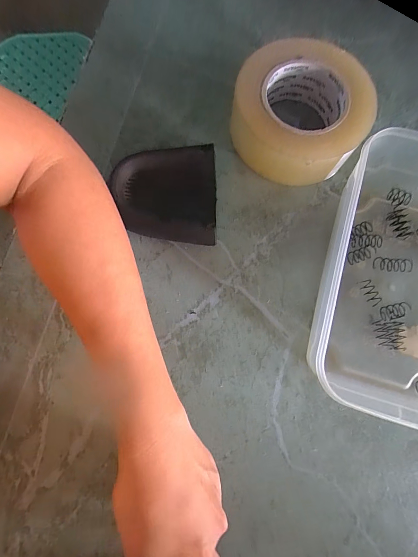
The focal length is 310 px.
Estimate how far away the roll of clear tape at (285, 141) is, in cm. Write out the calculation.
Edges: (301, 38), (301, 186)
Real span: about 15.4 cm
Apparent span = 186 - 38 = 148 px
Distance from the camera = focal length * real span / apparent span = 310 * 15.4 / 148 = 32.3 cm
